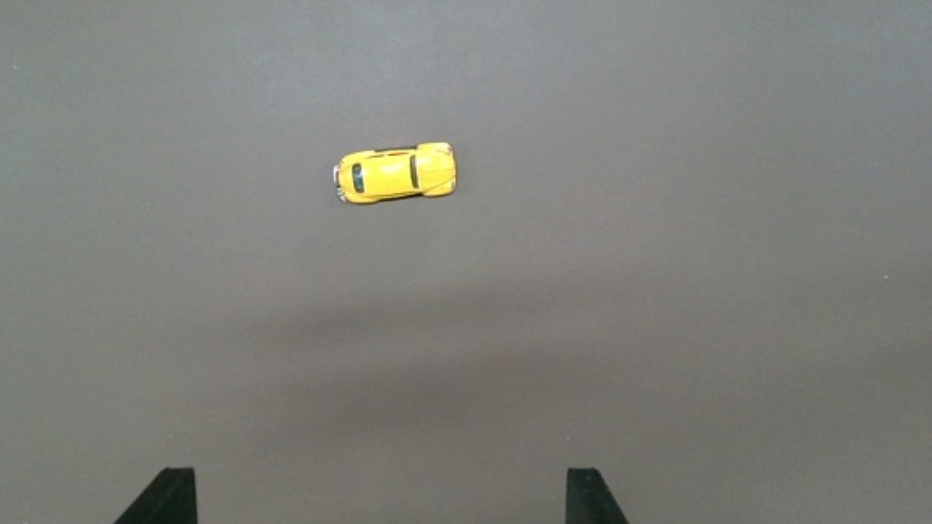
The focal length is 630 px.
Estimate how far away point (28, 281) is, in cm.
59.0
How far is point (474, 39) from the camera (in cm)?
56.5
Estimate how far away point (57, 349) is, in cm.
60.0
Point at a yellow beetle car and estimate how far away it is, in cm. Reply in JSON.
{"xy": [420, 169], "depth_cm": 55.9}
